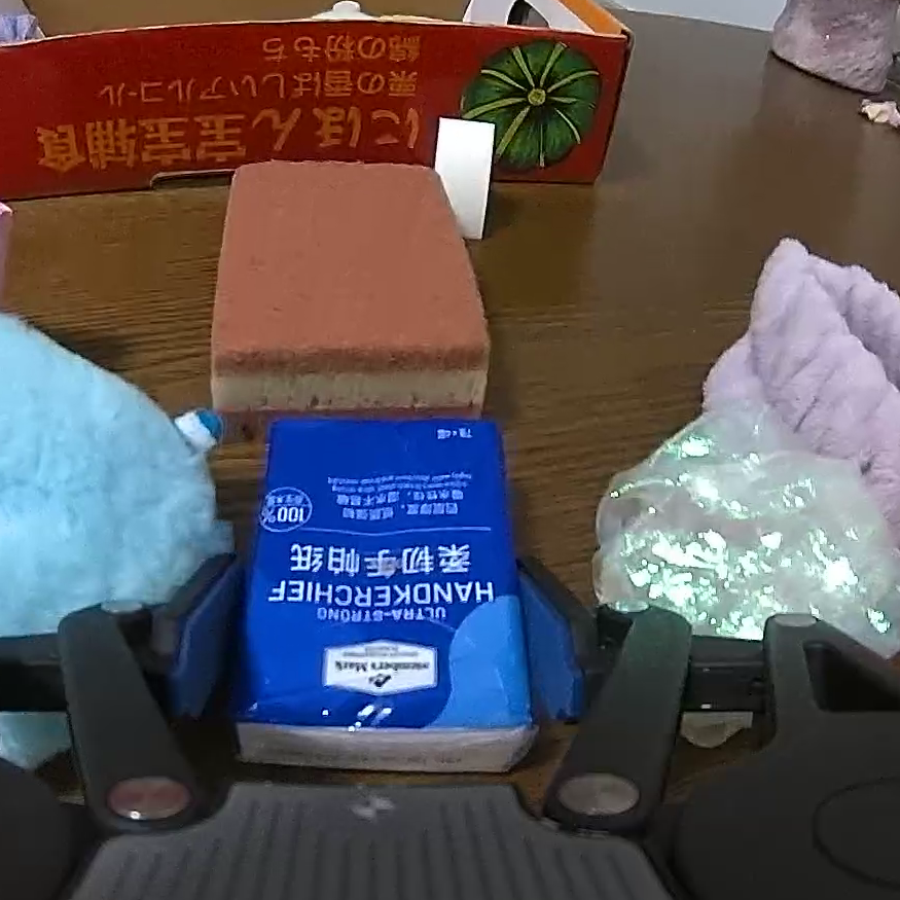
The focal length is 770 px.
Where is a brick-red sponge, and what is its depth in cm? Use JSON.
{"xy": [344, 272], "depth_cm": 20.5}
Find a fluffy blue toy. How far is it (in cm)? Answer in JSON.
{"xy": [1, 477], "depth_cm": 12.2}
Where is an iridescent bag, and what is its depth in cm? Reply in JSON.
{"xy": [751, 539], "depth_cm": 12.3}
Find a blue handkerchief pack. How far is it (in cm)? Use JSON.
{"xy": [386, 519], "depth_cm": 15.1}
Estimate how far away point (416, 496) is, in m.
0.155
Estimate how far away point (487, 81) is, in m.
0.280
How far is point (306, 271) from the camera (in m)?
0.205
